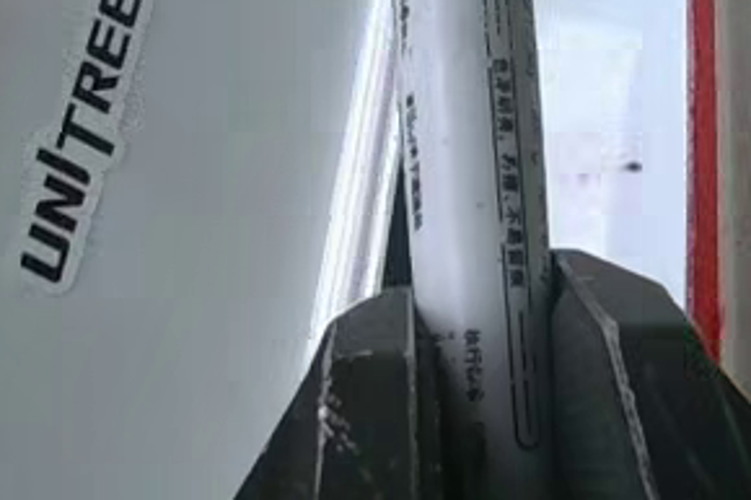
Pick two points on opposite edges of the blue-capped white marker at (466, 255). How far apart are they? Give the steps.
Physical span ≈ 1.3 cm
Edge pixels: (409, 260), (551, 250)
Span in the image = √((551 - 409)² + (260 - 250)²) = 142 px
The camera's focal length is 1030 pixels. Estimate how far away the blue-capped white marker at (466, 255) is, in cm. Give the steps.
Depth = focal length · physical span / span in the image = 1030 · 1.3 / 142 = 9.4 cm
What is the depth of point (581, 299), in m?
0.086
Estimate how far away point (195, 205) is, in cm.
16.3
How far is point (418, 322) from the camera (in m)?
0.090
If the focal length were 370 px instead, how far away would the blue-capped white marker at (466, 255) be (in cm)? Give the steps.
Depth = focal length · physical span / span in the image = 370 · 1.3 / 142 = 3.4 cm
